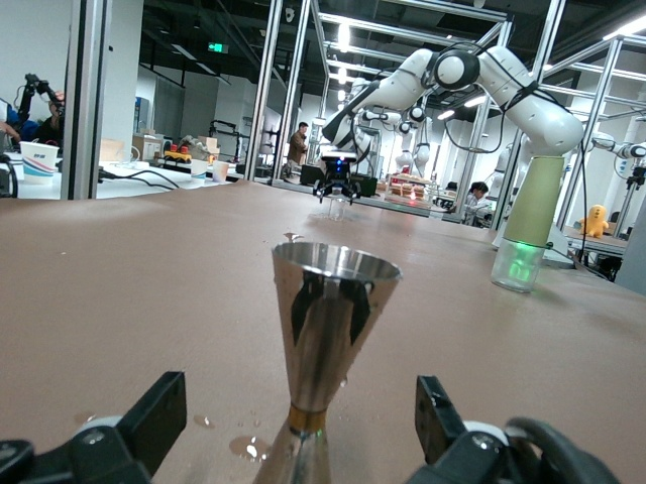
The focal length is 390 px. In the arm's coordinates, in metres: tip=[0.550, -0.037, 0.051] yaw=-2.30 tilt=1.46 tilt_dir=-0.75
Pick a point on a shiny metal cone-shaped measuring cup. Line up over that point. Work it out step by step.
Shiny metal cone-shaped measuring cup: at (335, 289)
Spot straight below the gripper: (301, 394)
Error right in the image ≈ 0.003 m
Error up in the image ≈ -0.028 m, ignoring height (the point only appears above the landing spot because of the viewpoint)
Image right, in the arm's axes = (cos(yaw), sin(yaw)) = (cos(-2.30), sin(-2.30)) = (-0.666, -0.746)
Image up, in the arm's axes = (-sin(yaw), cos(yaw)) = (0.746, -0.666)
Move = error right * image right + error up * image up = 0.003 * (-0.666, -0.746) + (-0.028) * (0.746, -0.666) = (-0.023, 0.016) m
New position = tip + move = (0.550, -0.037) + (-0.023, 0.016) = (0.527, -0.021) m
Distance to move = sqrt((-0.023)^2 + 0.016^2) = 0.028 m
Already lined up (within 0.02 m)? 0.028 >= 0.02, so no
